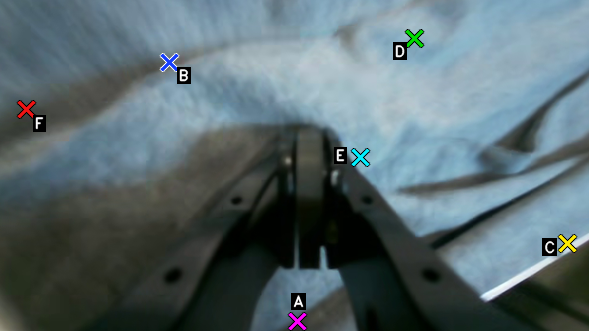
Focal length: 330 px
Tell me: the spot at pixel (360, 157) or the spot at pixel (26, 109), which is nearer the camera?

The spot at pixel (26, 109)

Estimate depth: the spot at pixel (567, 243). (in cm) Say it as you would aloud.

Eighteen centimetres

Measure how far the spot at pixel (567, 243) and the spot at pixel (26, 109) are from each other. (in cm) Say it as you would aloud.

Twenty-seven centimetres

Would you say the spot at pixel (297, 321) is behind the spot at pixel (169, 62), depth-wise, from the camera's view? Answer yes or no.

Yes

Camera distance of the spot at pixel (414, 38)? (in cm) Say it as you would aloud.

Fifteen centimetres

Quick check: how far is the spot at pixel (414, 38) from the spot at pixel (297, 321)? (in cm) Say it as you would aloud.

Fourteen centimetres

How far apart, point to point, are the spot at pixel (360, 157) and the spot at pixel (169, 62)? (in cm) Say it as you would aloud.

Nine centimetres

